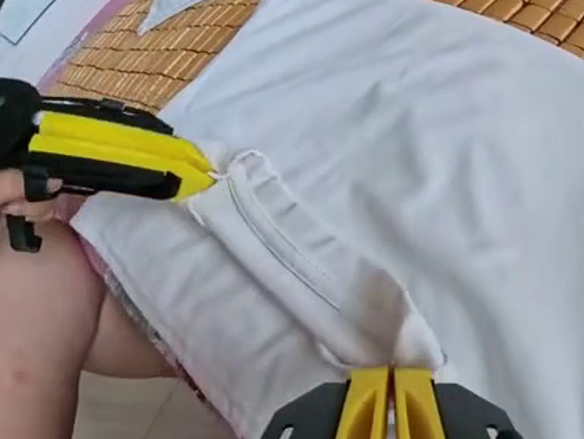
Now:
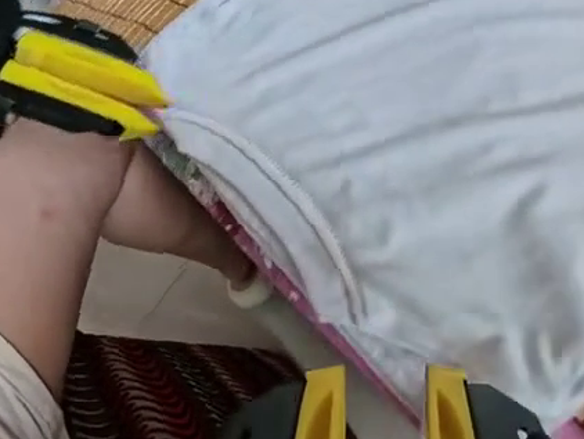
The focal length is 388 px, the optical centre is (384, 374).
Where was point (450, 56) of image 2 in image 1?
[395, 189]
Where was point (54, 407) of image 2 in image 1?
out of view
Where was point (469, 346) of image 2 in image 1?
out of view
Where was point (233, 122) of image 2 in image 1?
[179, 285]
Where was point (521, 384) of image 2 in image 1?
out of view
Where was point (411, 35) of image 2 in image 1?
[351, 166]
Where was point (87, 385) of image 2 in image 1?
out of view
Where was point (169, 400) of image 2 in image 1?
out of view
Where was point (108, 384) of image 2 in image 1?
out of view
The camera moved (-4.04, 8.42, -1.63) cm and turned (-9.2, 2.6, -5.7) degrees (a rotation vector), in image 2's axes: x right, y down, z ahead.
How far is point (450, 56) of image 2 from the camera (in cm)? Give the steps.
In image 1: (395, 189)
Lens distortion: too large to triangulate
Estimated depth ≈ 24.2 cm
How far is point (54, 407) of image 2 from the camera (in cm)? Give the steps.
In image 1: out of view, so can't triangulate
Estimated depth ≈ 30.9 cm
